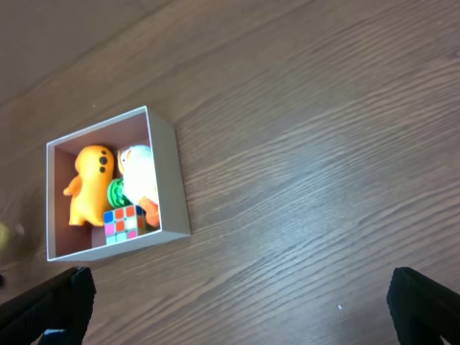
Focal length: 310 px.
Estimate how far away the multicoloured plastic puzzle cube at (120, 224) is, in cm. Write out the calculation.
Real span ≈ 6.5 cm
Edges: (104, 228), (145, 219)
Apparent span = √((145 - 104)² + (228 - 219)²) = 42 px
Depth = focal length · real span / apparent span = 310 · 6.5 / 42 = 48.0 cm
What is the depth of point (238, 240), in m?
0.465
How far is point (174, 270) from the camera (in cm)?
48.3
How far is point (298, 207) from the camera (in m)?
0.450
